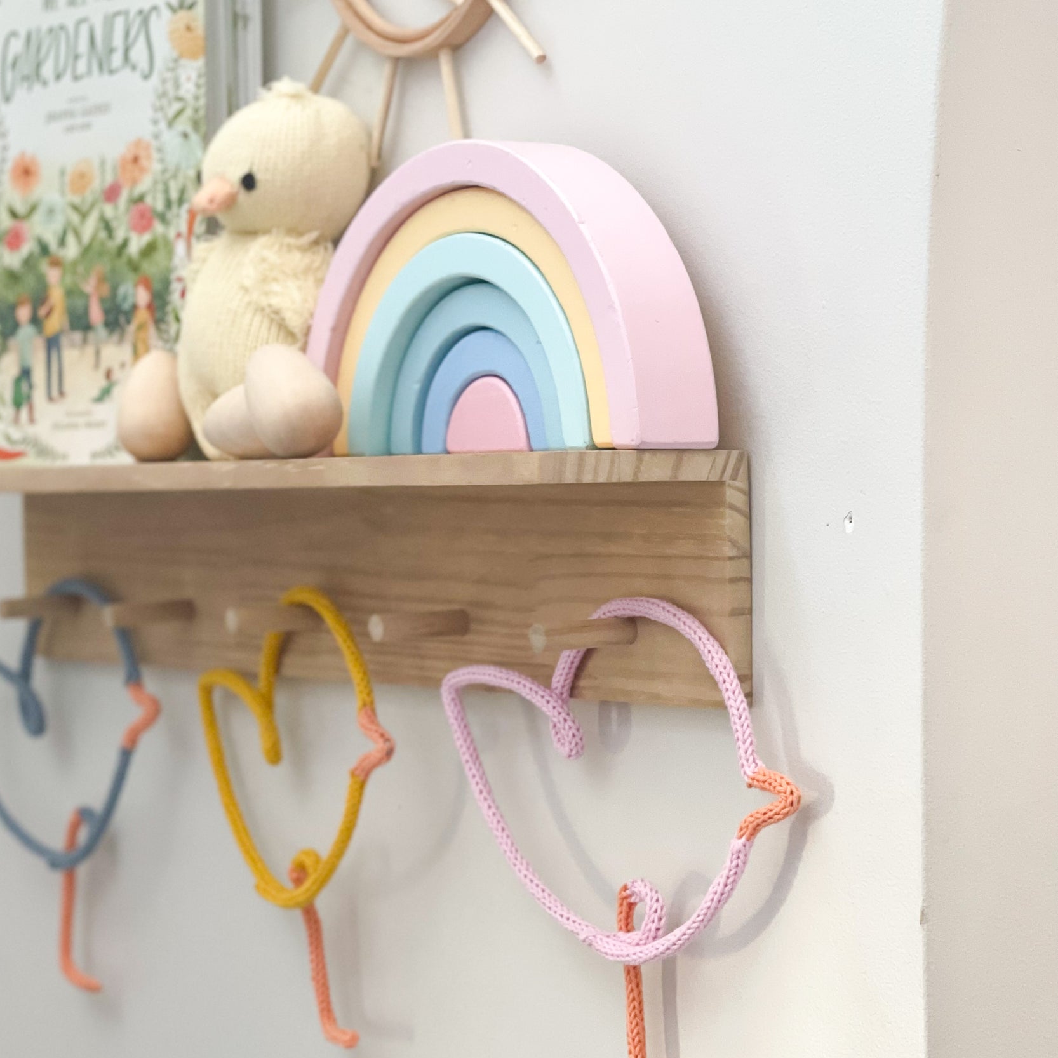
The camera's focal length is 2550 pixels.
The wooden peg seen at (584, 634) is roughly 1 centimeter across.
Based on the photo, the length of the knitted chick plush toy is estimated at 17 centimeters.
